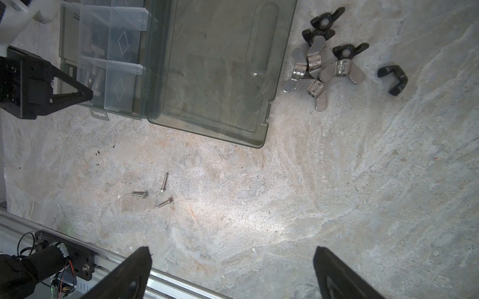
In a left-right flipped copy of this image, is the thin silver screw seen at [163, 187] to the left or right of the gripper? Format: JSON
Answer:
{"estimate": "right"}
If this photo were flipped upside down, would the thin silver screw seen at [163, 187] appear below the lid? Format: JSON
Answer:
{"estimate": "no"}
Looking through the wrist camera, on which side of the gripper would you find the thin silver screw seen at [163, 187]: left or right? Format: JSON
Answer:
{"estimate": "left"}
